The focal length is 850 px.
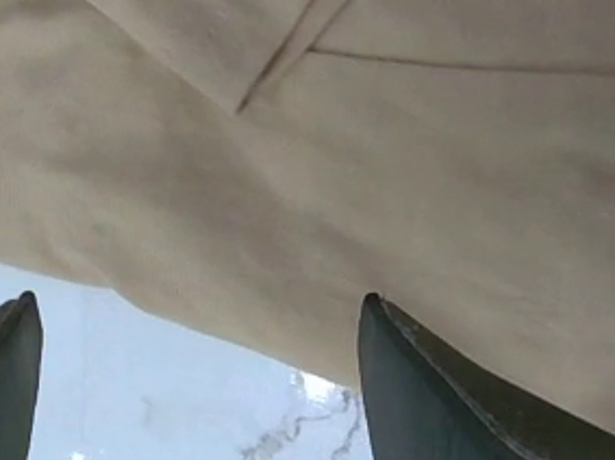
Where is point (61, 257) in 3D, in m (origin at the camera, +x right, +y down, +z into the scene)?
(-0.072, 0.008, 0.242)

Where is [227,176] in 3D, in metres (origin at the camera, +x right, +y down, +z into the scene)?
(-0.021, -0.014, 0.214)

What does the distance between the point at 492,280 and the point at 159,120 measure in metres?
0.091

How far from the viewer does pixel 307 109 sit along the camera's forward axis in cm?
20.1

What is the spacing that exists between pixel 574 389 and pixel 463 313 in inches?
1.12

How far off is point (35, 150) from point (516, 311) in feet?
0.445

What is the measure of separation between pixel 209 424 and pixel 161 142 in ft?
0.263

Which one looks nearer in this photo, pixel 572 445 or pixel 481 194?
pixel 572 445

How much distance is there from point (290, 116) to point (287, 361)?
0.064m

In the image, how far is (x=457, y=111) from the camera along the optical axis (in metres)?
0.188

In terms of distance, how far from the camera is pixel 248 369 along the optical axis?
228 mm

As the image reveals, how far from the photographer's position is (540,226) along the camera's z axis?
18.8cm

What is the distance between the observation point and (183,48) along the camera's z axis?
8.17 inches

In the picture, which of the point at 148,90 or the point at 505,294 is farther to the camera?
the point at 148,90

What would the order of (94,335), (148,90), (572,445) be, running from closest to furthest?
(572,445) → (148,90) → (94,335)

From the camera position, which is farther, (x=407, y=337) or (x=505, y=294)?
(x=505, y=294)

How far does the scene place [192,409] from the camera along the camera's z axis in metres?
0.239

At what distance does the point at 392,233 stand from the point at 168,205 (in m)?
0.061

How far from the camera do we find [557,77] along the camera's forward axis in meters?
0.178

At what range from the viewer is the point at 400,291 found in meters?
0.204

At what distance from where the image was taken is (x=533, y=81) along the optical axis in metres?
0.180

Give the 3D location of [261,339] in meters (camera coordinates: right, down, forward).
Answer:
(-0.012, 0.028, 0.222)

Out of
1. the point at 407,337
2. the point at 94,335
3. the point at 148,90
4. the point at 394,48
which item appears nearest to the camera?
the point at 407,337
